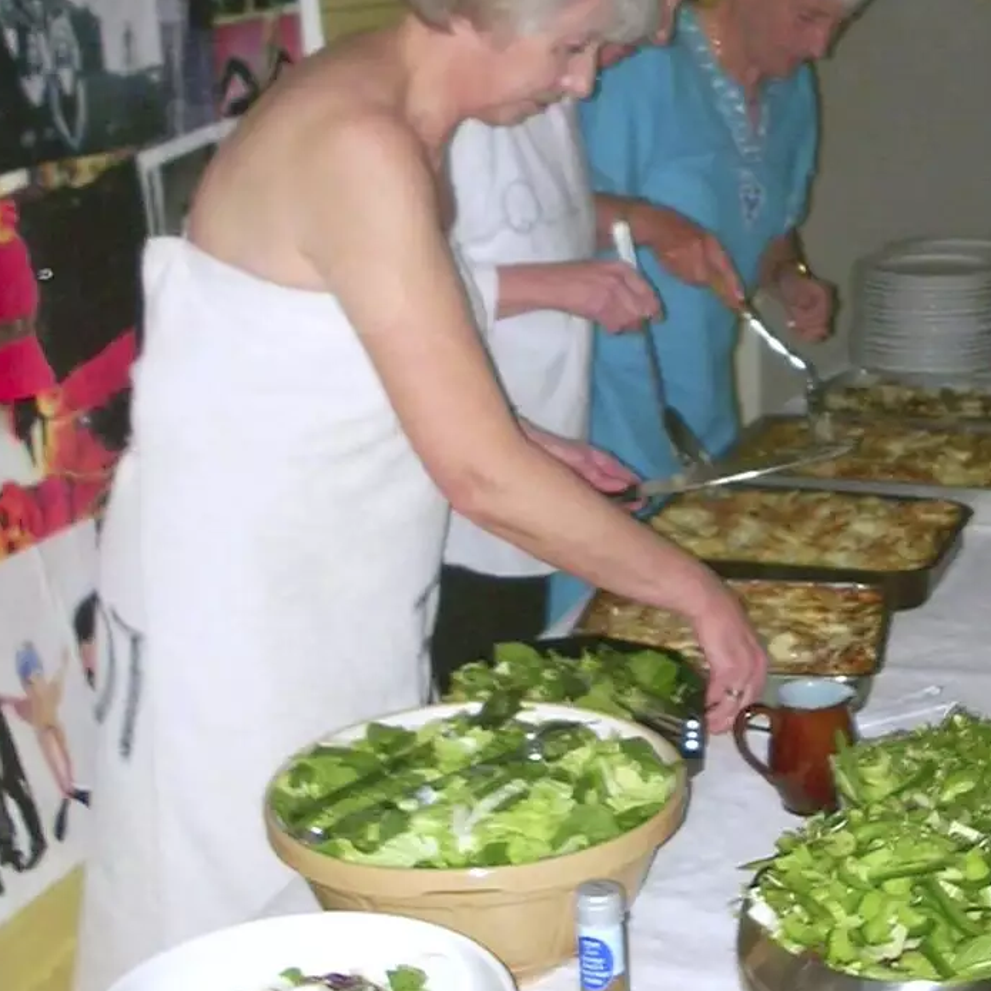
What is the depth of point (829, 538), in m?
1.968
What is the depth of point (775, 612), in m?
1.891
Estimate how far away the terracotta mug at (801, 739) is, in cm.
144.0
